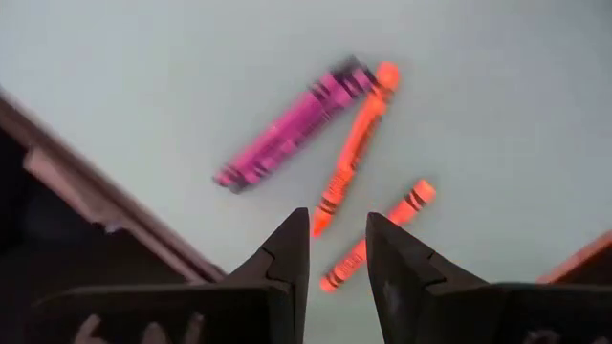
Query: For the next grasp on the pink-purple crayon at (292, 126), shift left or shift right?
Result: left
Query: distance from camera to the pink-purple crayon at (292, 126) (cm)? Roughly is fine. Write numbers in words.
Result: fifteen centimetres
